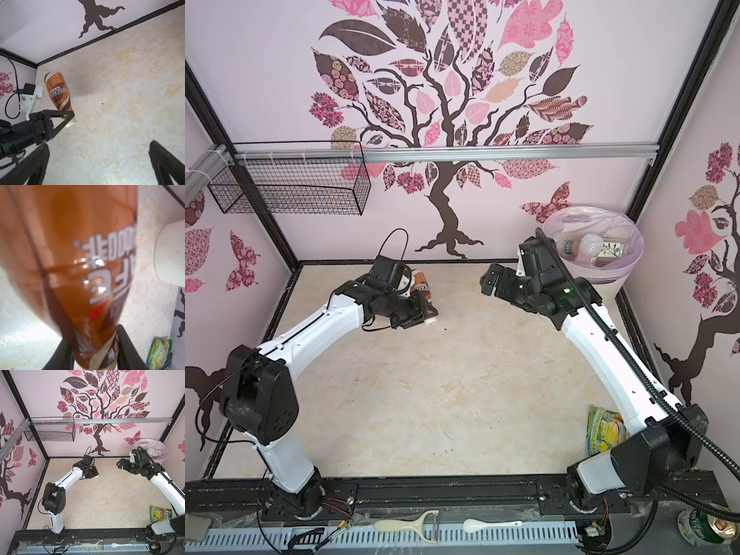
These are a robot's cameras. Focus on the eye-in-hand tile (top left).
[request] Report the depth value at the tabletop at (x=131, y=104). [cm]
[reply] 36.1 cm
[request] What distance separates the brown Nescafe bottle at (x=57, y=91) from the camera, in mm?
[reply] 310 mm
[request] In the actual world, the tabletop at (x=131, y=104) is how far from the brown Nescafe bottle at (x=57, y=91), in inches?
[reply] 9.7 in
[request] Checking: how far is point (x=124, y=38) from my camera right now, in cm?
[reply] 42.0 cm
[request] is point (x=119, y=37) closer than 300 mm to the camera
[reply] no
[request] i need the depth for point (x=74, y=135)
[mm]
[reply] 476 mm
